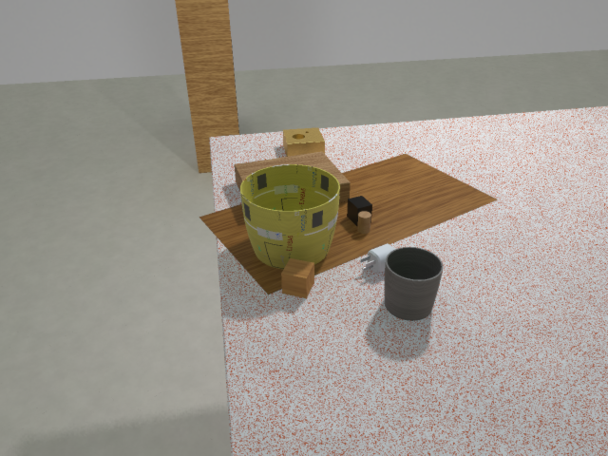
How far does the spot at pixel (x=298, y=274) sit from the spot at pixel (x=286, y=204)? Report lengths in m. 0.178
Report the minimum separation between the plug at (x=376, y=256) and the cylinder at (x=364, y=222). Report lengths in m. 0.070
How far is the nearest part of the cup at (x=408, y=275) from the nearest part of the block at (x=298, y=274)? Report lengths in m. 0.097
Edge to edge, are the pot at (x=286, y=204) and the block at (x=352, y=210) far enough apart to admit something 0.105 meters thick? No
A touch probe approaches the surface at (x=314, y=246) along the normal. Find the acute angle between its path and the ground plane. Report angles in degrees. 9
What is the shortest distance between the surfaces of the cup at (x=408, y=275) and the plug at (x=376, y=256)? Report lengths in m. 0.034
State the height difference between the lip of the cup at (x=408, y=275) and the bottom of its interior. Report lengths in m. 0.064
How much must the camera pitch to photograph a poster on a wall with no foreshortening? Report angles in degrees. 33
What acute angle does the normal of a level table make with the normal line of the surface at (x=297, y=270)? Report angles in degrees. 0
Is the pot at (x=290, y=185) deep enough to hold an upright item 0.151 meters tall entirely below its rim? No
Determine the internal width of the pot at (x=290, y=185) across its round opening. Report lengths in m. 0.139
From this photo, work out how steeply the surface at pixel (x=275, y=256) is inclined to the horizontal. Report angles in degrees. 78
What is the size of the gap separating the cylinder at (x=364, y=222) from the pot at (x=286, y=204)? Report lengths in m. 0.049
